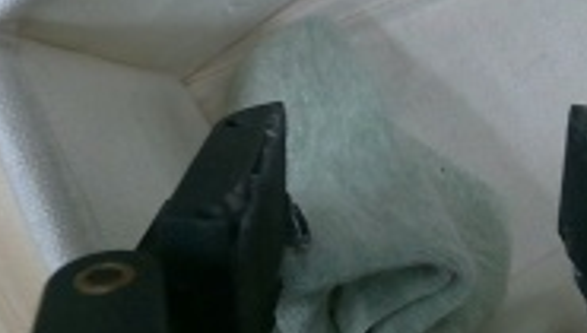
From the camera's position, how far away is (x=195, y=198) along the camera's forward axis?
0.08 meters

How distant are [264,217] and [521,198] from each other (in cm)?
12.1

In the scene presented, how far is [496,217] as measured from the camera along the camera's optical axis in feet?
0.61

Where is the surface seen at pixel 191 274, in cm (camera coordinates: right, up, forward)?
(-1.0, -1.1, 7.4)

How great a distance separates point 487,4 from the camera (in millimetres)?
184

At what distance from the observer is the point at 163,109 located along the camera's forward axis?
0.17m

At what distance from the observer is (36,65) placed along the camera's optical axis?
0.393 feet

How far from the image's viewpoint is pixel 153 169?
0.473 feet

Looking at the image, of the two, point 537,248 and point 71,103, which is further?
point 537,248

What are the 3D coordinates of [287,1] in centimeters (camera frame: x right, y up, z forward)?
(-0.1, 4.6, 19.1)

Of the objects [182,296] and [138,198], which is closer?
[182,296]

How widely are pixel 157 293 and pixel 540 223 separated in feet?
0.47

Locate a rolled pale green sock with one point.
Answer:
(395, 229)

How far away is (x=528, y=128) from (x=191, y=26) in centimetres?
9.3

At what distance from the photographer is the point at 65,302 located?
0.220ft

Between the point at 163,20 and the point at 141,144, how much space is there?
0.092 ft

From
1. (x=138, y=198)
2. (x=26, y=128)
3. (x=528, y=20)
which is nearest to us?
(x=26, y=128)

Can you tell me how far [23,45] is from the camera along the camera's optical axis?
0.12m
